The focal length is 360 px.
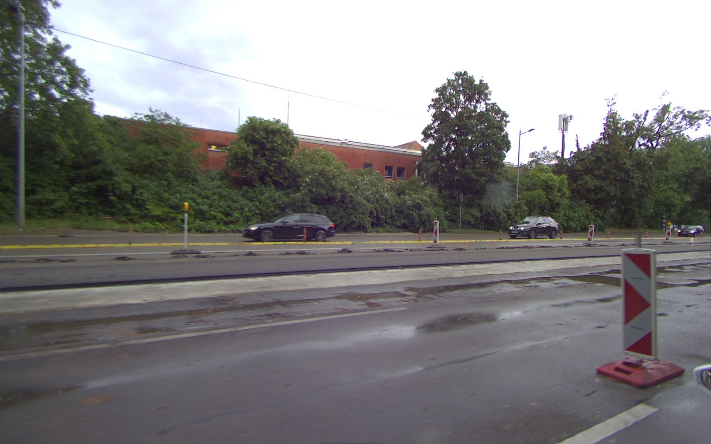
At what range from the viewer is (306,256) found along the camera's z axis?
1145cm

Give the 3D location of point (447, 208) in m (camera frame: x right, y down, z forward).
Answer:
(8.34, -1.51, 34.17)

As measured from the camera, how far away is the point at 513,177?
127 ft

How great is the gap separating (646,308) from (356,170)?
27.2 m

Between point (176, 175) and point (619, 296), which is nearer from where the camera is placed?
point (619, 296)

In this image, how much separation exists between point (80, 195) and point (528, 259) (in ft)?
75.1

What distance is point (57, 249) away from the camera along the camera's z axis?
1149 cm

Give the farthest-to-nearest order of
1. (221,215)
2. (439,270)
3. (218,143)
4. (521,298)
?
(218,143) → (221,215) → (439,270) → (521,298)

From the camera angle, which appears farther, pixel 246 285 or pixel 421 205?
pixel 421 205

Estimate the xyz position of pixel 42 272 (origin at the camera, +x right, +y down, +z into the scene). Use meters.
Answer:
(-6.61, 0.97, 7.62)

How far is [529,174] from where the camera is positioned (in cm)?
4014

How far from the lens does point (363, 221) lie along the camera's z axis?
27.7 meters

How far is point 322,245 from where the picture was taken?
15.5 m

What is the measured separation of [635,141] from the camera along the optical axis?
44883mm

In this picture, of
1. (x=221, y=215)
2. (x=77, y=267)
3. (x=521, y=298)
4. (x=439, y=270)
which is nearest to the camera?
(x=521, y=298)

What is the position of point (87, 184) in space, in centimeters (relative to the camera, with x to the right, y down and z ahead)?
(-1509, -215, 2033)

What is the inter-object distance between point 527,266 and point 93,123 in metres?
23.8

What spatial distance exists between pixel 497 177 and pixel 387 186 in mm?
10069

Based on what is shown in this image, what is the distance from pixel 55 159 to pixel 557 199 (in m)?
42.9

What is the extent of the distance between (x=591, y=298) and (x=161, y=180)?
950 inches

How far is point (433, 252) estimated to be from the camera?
13720 mm

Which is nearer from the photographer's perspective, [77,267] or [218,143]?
[77,267]

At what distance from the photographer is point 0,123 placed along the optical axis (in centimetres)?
2166
